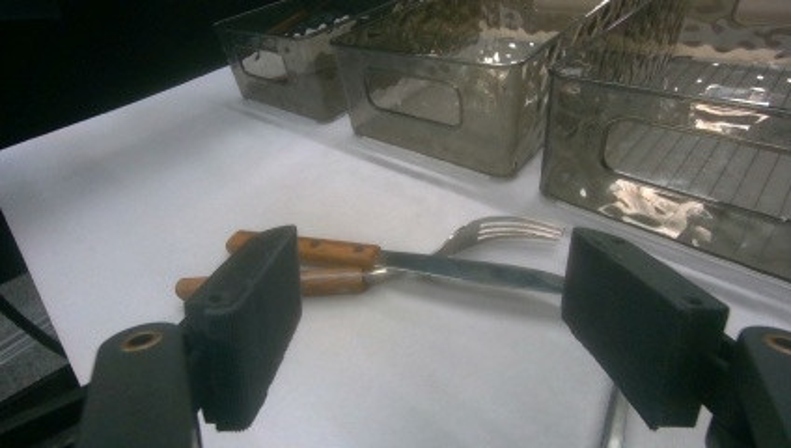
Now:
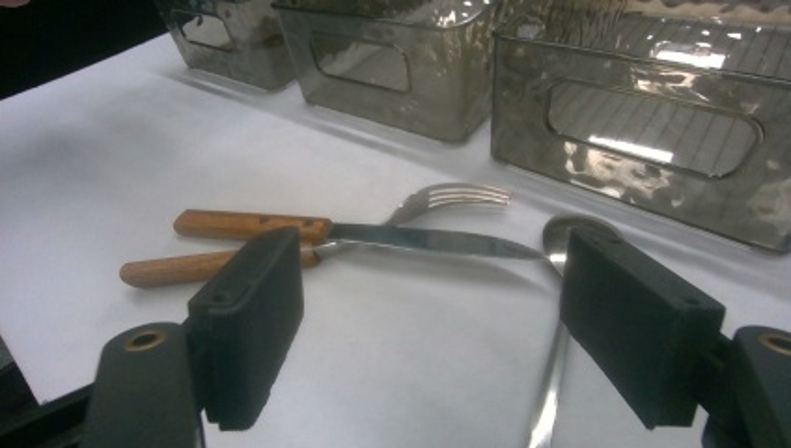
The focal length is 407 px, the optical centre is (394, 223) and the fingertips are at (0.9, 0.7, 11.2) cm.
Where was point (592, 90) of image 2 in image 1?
[644, 130]
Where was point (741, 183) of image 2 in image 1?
out of view
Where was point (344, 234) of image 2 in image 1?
[393, 262]
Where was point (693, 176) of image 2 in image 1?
[757, 218]
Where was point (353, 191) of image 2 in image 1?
[401, 220]
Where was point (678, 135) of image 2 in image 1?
[738, 178]
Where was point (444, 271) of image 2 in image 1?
[494, 305]
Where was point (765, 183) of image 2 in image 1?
out of view
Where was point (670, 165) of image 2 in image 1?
[731, 206]
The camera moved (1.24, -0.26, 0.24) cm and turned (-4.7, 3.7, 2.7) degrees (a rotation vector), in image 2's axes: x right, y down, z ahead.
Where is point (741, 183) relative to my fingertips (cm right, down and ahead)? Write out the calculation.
In image 1: out of view, so can't triangulate
Depth ≈ 16.8 cm
Right of the camera ≈ 14.5 cm
Down from the camera ≈ -1.7 cm
From the fingertips = (right, down, depth) - fingertips = (14.5, -1.7, 16.8) - (0.9, 0.7, 11.2) = (13.6, -2.4, 5.6) cm
Would the fingertips close on that exact spot? no
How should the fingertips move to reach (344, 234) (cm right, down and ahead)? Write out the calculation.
In image 1: (393, 262)
Lens distortion: small
Corrected for the turn = (393, 262) rotated by (4.7, -3.7, -2.7) degrees = (368, 229)
Disparity in x = 368 - 344 = 24 px
Pixels from centre = 368 - 394 = -26 px
Depth = (focal length · move right - pixels from centre · move ahead) / disparity = (407 · 1.24 - (-26) · 0.24) / 24 = (504.68 - (-6.24)) / 24 = 510.92 / 24 = 21.3 cm
Right of the camera = (x - centre x) · depth / focal length = (344 - 394) · 21.3 / 407 = -2.6 cm
Down from the camera = (y - centre y) · depth / focal length = (234 - 223) · 21.3 / 407 = 0.6 cm
From the fingertips = (right, down, depth) - fingertips = (-2.6, 0.6, 21.3) - (0.9, 0.7, 11.2) = (-3.5, -0.1, 10.1) cm
Would the fingertips close on that exact spot? no
